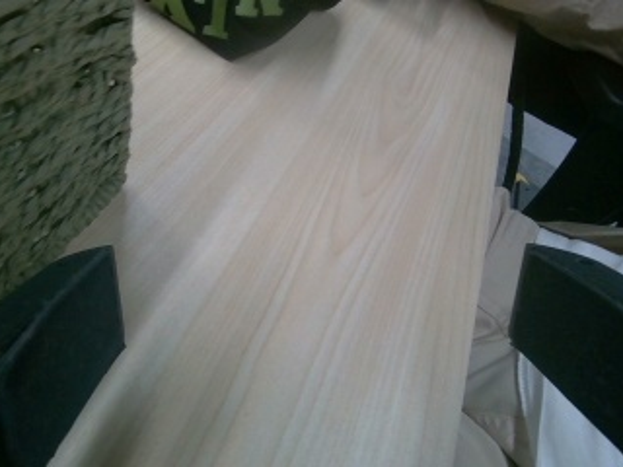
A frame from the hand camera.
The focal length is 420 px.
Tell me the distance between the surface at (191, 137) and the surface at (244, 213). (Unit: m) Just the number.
0.043

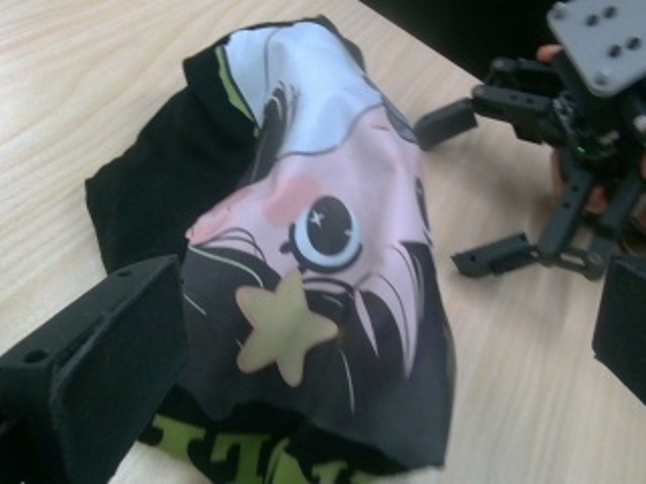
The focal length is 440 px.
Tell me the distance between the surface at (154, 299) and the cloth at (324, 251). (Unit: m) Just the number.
0.073

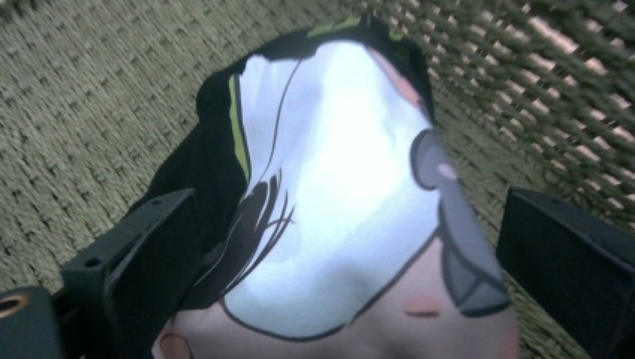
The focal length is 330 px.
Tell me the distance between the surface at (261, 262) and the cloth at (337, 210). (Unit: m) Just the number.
0.021

